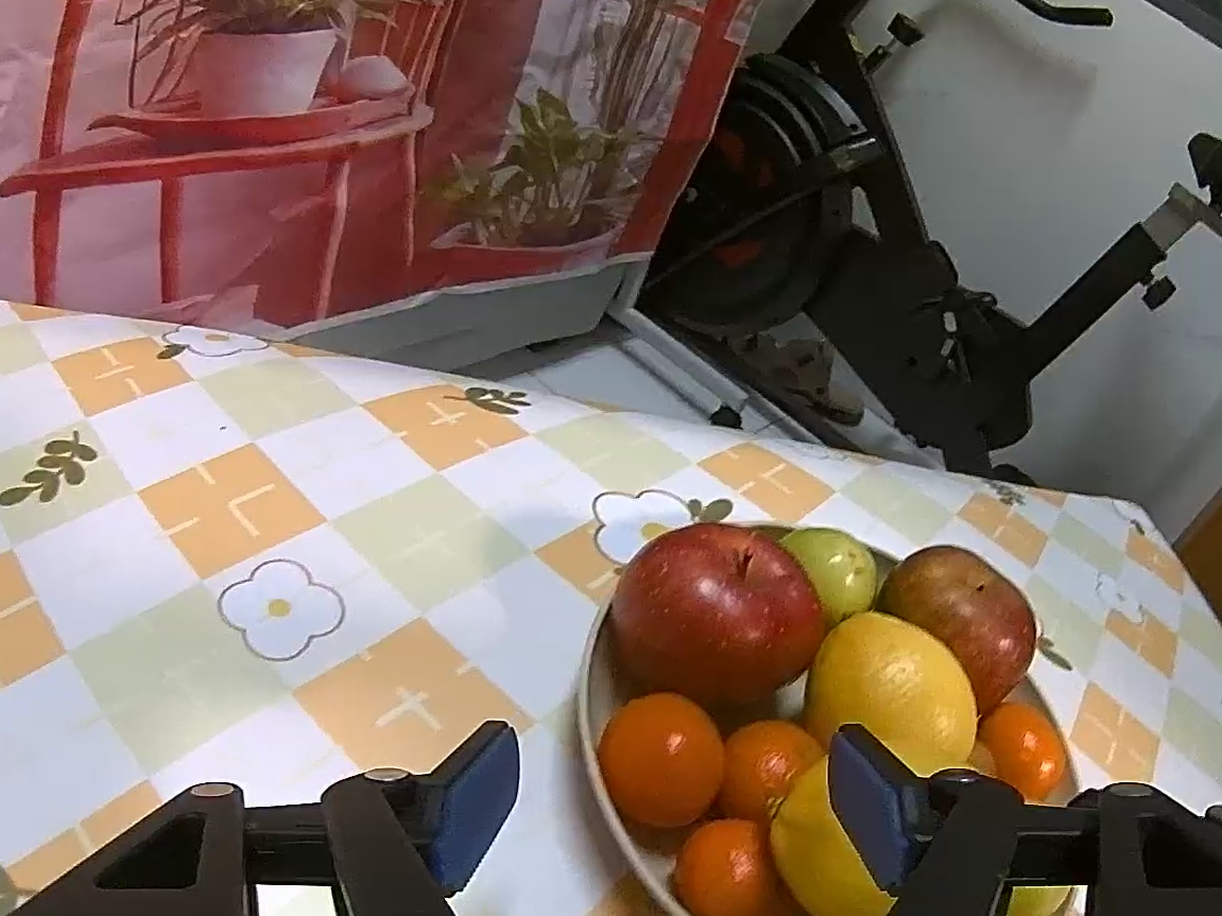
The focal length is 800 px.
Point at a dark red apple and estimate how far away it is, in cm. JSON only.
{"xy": [718, 618], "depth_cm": 22.9}
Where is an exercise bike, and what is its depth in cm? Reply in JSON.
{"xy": [766, 243], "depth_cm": 120.2}
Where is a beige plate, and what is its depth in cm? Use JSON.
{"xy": [647, 847], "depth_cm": 21.2}
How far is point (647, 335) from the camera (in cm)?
131.3
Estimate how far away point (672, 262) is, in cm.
129.8
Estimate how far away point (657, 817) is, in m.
0.212
